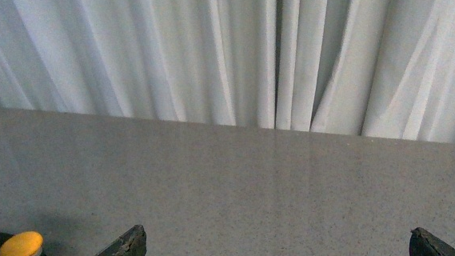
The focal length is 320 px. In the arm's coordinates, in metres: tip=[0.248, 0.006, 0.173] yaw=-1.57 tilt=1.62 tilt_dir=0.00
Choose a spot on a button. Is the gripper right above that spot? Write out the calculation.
Button: pixel (19, 247)
Spot straight below the gripper: below the image
Gap right in the image: about -0.245 m
Gap up in the image: about 0.162 m
Image right, in the arm's axes = (cos(yaw), sin(yaw)) = (cos(-1.57), sin(-1.57)) = (0.001, -1.000)
Image up, in the arm's axes = (-sin(yaw), cos(yaw)) = (1.000, 0.001)
Move = gap right * image right + gap up * image up = -0.245 * (0.001, -1.000) + 0.162 * (1.000, 0.001) = (0.162, 0.245) m
Goal = tip + move = (0.248, 0.006) + (0.162, 0.245) = (0.410, 0.251) m
Length of the move = sqrt(0.162^2 + 0.245^2) = 0.294 m
Lined up (within 0.02 m)? 0.294 >= 0.02, so no
